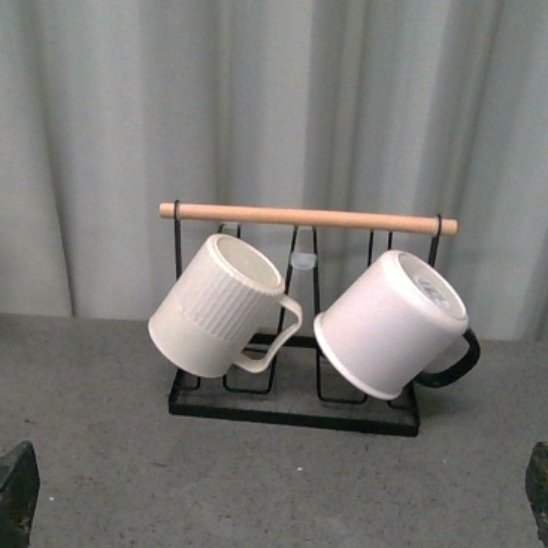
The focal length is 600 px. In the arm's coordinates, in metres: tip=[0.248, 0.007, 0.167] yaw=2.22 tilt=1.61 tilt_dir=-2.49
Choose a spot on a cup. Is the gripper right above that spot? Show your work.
Cup: at (229, 290)
Spot straight below the gripper: below the picture
Gap right in the picture ≈ -0.009 m
Gap up in the picture ≈ 0.339 m
Picture right, in the arm's axes = (cos(yaw), sin(yaw)) = (cos(2.22), sin(2.22)) = (-0.605, 0.797)
Picture up, in the arm's axes = (-sin(yaw), cos(yaw)) = (-0.797, -0.605)
Move = gap right × picture right + gap up × picture up = -0.009 × (-0.605, 0.797) + 0.339 × (-0.797, -0.605) = (-0.265, -0.212) m
New position = tip + move = (0.248, 0.007) + (-0.265, -0.212) = (-0.017, -0.205) m
Distance to move = √((-0.265)² + (-0.212)²) = 0.339 m
Lined up (within 0.02 m)? 0.339 ≥ 0.02, so no
